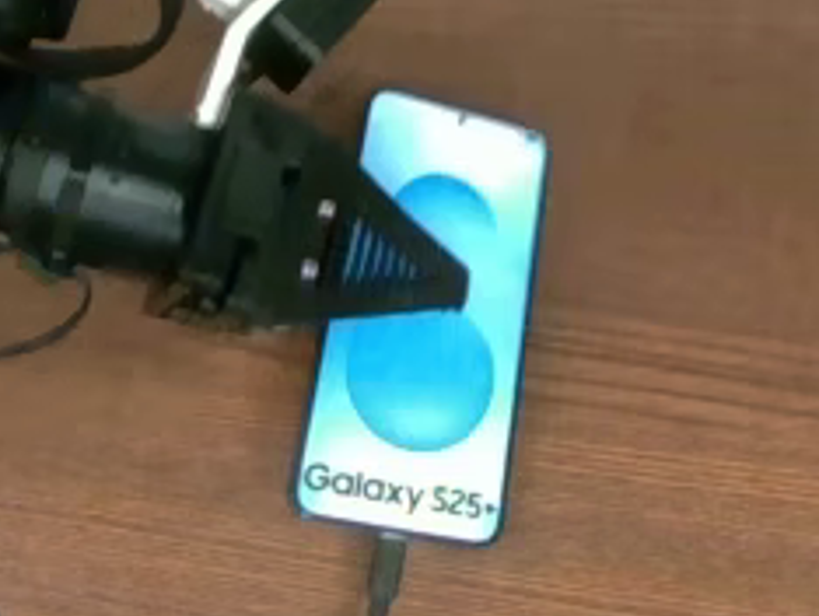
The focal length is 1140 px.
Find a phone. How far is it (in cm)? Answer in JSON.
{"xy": [411, 411], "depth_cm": 40.1}
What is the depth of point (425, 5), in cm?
52.4
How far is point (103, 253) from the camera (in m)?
0.339
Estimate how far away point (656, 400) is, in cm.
41.6
